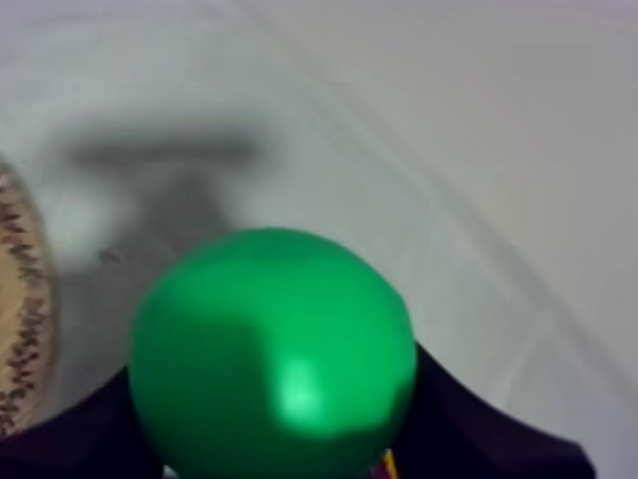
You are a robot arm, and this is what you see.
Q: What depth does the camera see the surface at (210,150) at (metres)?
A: 0.389 metres
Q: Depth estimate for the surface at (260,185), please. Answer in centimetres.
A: 40.2 centimetres
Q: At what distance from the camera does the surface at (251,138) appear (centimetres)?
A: 40.3 centimetres
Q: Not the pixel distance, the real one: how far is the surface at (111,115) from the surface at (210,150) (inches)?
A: 3.4 inches
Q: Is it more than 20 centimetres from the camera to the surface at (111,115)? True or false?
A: true
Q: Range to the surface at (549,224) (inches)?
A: 17.5 inches
